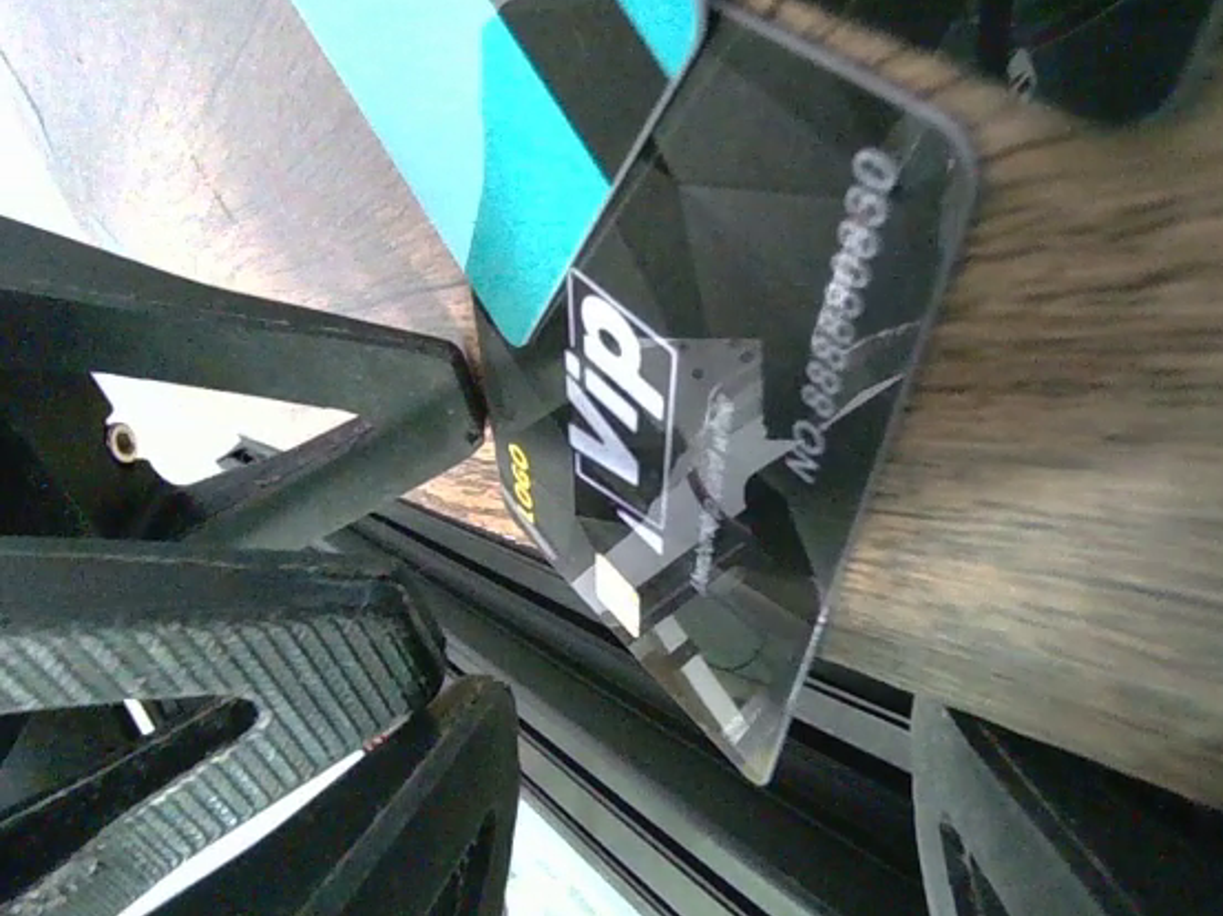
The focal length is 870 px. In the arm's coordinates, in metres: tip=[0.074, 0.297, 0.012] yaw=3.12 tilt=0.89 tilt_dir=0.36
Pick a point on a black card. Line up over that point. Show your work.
Black card: at (695, 414)
Going straight down, the gripper lands at: (738, 710)
Error right in the image ~ -0.007 m
Error up in the image ~ 0.040 m
Image right, in the arm's axes = (cos(yaw), sin(yaw)) = (cos(3.12), sin(3.12)) = (-1.000, 0.022)
Image up, in the arm's axes = (-sin(yaw), cos(yaw)) = (-0.022, -1.000)
Move = error right * image right + error up * image up = -0.007 * (-1.000, 0.022) + 0.040 * (-0.022, -1.000) = (0.006, -0.040) m
Target = tip + move = (0.074, 0.297) + (0.006, -0.040) = (0.080, 0.257) m
Length of the move = sqrt(0.006**2 + (-0.040)**2) = 0.040 m
Already lined up (within 0.02 m)? 0.040 >= 0.02, so no
